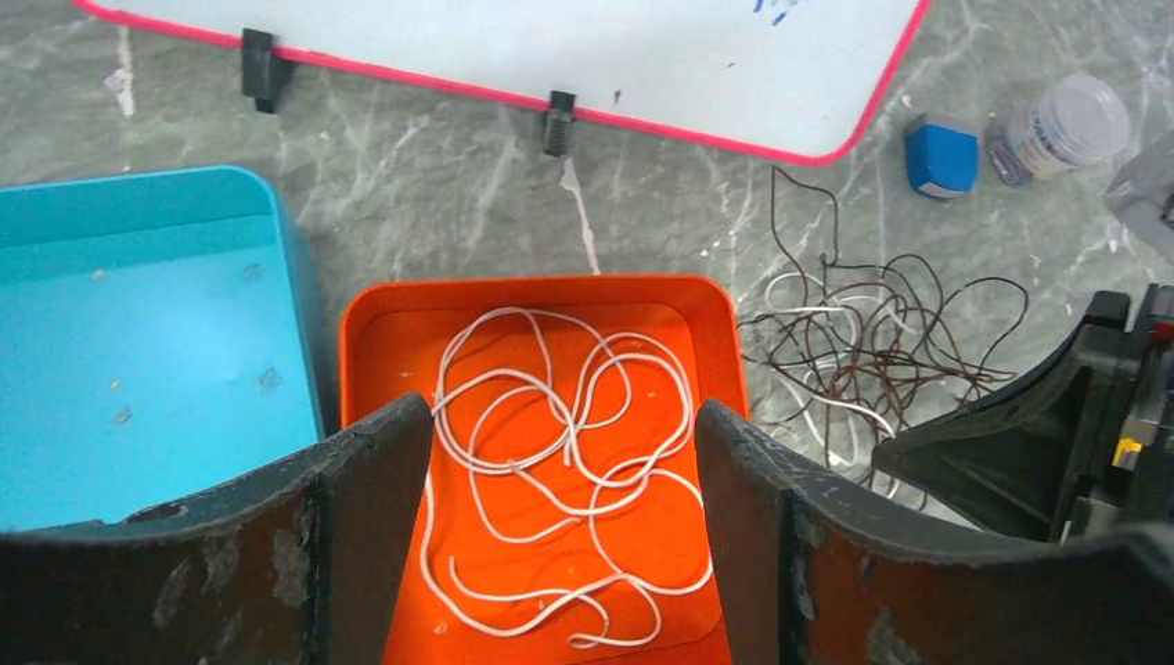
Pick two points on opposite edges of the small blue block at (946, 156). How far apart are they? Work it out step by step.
True size ~ 4.8 cm
Edges: (906, 156), (979, 156)
Apparent size = 979 - 906 = 73 px
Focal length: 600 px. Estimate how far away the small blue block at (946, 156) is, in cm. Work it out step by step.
Distance from the camera = focal length * true size / apparent size = 600 * 4.8 / 73 = 39.5 cm
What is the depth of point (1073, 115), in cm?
38.5
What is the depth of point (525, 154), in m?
0.349
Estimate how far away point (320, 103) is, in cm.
32.7
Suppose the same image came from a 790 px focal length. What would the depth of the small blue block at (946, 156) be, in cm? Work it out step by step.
Distance from the camera = focal length * true size / apparent size = 790 * 4.8 / 73 = 51.9 cm
